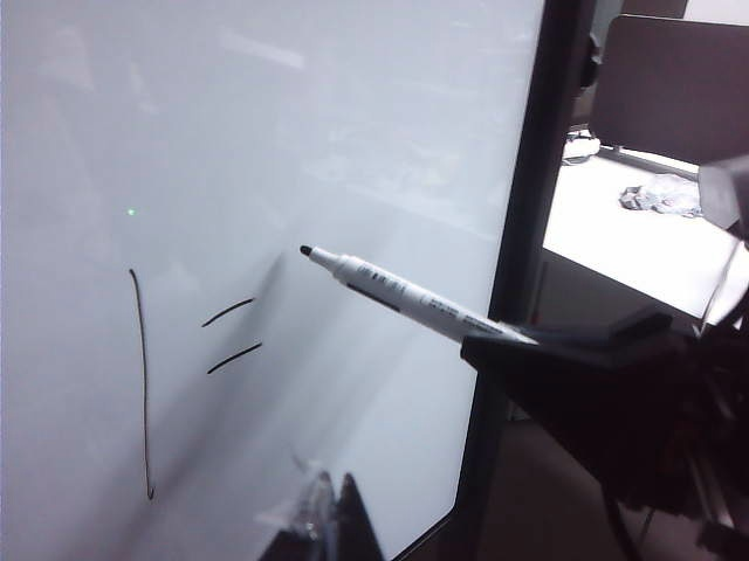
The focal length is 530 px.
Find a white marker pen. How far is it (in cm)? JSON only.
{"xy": [404, 297], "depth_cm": 23.8}
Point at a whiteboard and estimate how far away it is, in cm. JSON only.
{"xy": [189, 140], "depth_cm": 21.0}
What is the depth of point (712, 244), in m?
0.968
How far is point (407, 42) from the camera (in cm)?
26.8
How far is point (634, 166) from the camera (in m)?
1.411
